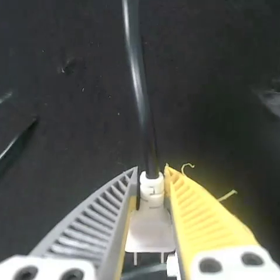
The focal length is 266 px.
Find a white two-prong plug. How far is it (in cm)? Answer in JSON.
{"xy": [150, 225], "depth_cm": 12.6}
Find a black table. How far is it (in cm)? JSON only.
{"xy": [236, 77], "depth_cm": 23.1}
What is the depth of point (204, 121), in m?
0.224
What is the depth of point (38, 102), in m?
0.246
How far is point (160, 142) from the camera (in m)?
0.223
